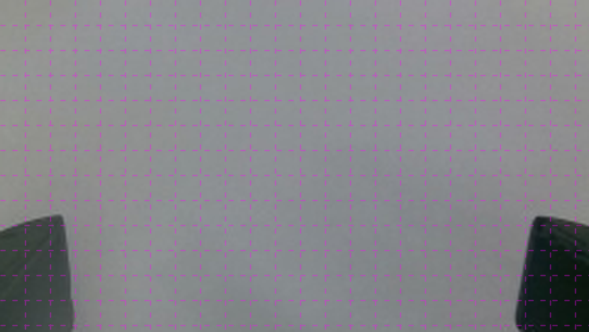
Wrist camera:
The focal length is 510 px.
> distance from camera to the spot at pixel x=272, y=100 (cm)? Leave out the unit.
22.0
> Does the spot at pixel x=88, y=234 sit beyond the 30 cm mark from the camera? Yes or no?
No.
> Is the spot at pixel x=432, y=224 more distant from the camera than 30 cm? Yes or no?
No.
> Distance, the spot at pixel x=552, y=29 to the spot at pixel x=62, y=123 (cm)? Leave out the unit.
22.4
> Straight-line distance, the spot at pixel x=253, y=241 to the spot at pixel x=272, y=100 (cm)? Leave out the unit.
7.2
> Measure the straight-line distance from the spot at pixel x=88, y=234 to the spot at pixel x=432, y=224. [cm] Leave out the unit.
11.8
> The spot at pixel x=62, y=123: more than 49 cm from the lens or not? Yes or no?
No.
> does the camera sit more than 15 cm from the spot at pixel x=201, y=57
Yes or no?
Yes.
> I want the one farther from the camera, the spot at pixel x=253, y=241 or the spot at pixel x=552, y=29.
spot at pixel x=552, y=29
